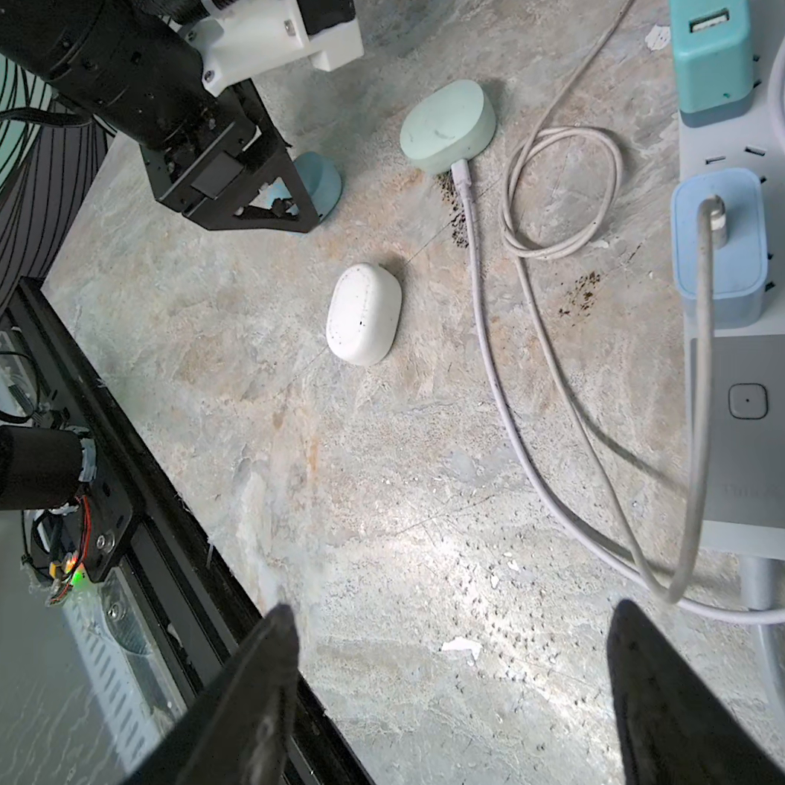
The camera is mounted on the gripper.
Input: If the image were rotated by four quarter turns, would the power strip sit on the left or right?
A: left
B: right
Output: B
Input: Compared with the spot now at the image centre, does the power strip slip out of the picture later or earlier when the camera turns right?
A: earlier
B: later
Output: B
